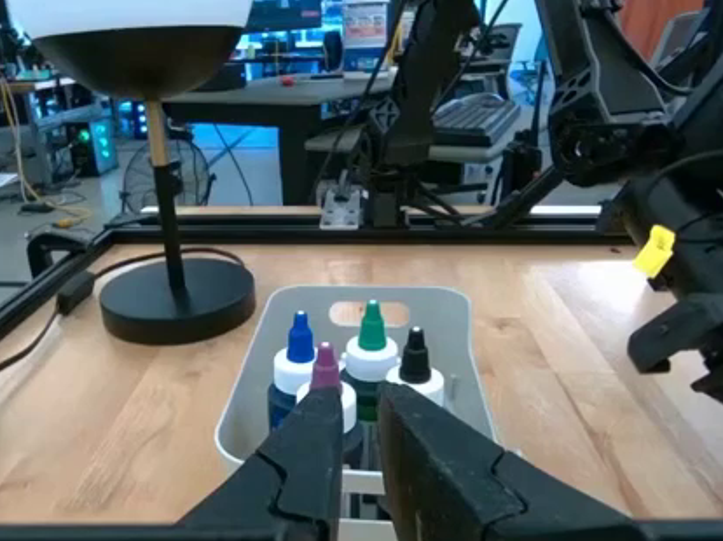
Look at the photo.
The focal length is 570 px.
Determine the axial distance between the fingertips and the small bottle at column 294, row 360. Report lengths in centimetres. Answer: approx. 16.0 cm
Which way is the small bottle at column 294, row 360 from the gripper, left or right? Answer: left
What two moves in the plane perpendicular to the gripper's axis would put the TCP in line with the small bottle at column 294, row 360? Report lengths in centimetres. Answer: 1.4 cm left, 7.1 cm down
